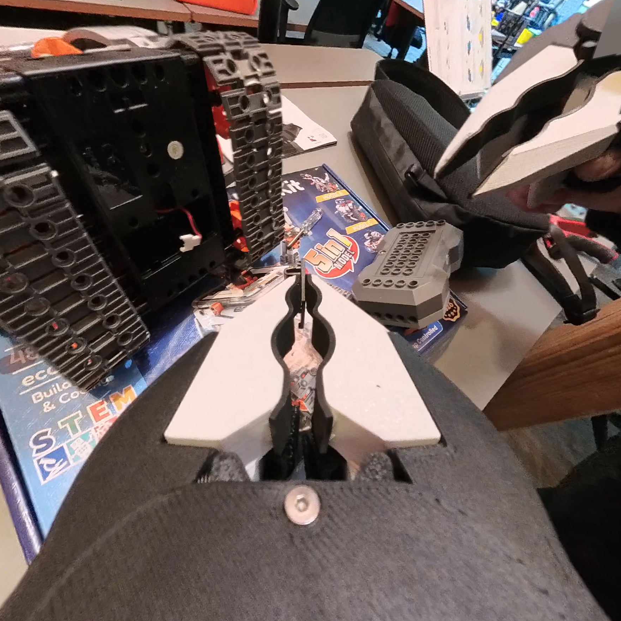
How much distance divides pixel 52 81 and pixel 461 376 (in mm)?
346

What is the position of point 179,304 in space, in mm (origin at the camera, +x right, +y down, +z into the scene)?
(-88, -4, 189)

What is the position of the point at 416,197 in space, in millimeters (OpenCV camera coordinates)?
(125, -135, 341)

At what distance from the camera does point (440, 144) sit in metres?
0.357

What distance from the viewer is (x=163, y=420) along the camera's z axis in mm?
67

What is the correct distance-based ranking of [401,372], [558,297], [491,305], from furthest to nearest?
[558,297]
[491,305]
[401,372]

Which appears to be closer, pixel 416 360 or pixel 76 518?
pixel 76 518

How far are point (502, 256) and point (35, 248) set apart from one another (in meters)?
0.419

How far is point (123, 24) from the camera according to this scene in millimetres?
1229

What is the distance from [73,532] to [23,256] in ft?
0.285

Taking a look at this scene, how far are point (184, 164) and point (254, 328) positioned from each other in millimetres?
92

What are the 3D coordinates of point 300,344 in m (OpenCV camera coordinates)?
(-0.008, 0.023, 0.198)

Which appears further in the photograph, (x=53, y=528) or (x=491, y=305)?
(x=491, y=305)

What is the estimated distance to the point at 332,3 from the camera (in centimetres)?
143.1

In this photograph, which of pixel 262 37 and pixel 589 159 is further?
pixel 262 37

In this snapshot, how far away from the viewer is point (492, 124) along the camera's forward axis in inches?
6.46

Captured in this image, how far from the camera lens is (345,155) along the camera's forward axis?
45.9 centimetres

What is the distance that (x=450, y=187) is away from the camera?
1.075 feet

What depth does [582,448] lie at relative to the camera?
4.921ft

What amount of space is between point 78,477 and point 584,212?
30.56 inches

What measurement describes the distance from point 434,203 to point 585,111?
0.187m

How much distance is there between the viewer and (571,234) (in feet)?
1.584

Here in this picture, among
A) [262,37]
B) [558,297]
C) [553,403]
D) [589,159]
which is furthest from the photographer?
[553,403]
